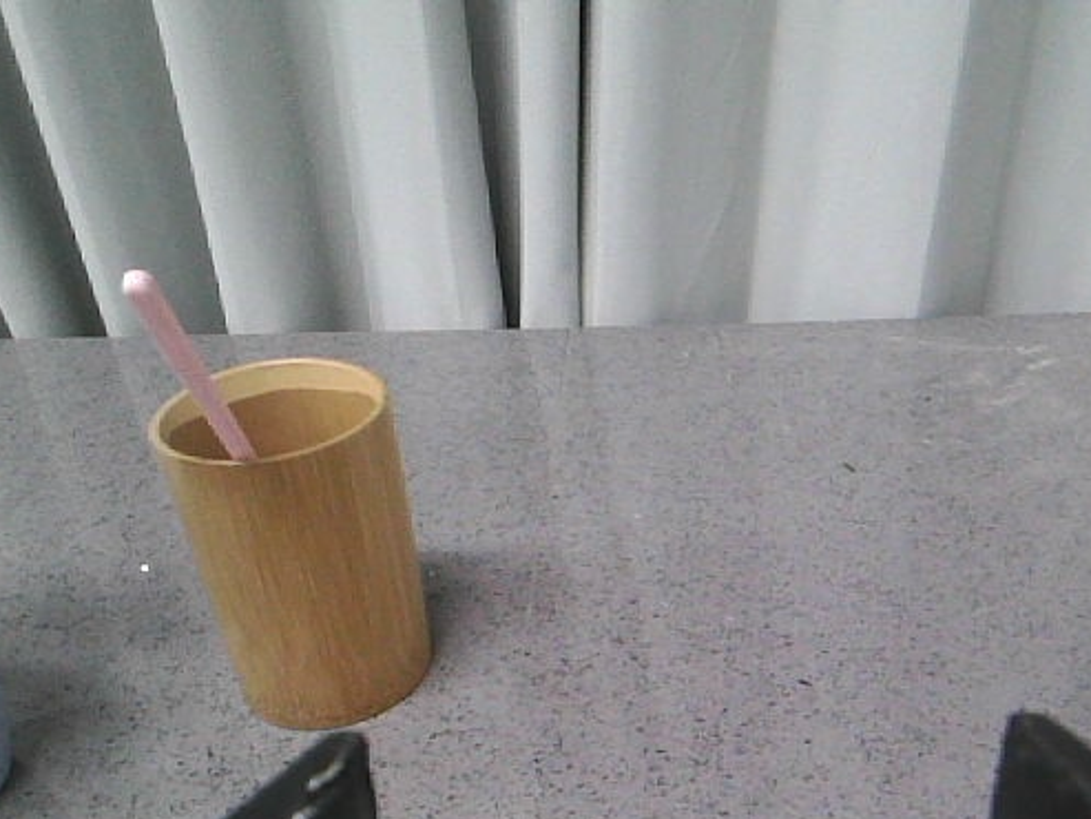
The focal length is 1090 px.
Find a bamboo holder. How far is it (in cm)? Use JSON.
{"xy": [302, 530], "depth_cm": 38.7}
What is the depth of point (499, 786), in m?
0.42
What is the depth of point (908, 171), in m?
0.71
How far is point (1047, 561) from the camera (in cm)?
52.8
